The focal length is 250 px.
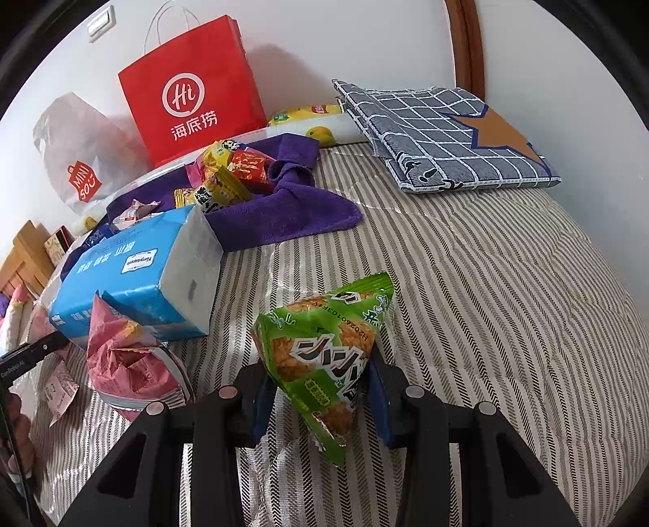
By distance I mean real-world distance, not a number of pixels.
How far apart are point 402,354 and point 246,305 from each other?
0.103 m

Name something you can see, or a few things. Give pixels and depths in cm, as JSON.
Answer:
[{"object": "crinkly green triangular snack bag", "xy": [325, 357], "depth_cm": 9.3}, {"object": "folded checked cloth", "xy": [442, 134], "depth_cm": 25.7}]

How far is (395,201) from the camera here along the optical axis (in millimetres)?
218

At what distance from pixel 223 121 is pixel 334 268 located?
0.353 meters

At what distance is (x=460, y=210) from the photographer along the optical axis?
0.653 feet

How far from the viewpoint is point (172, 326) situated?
0.133 metres

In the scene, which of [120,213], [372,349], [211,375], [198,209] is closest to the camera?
[372,349]

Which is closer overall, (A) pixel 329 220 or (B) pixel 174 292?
(B) pixel 174 292

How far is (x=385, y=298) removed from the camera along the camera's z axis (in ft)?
0.391

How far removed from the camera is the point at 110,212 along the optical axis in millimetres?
300

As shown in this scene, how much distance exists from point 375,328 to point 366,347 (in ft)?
0.037

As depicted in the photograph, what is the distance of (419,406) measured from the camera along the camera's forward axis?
0.226ft

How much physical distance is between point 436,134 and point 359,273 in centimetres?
23.9

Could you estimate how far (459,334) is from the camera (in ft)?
0.402

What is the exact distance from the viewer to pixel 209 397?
0.073 metres

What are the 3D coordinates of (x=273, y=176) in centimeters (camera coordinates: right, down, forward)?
(-4.3, -9.6, 21.1)

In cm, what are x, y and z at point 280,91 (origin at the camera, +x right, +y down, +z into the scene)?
(-8.3, -39.8, 40.4)

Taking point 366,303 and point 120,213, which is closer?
point 366,303
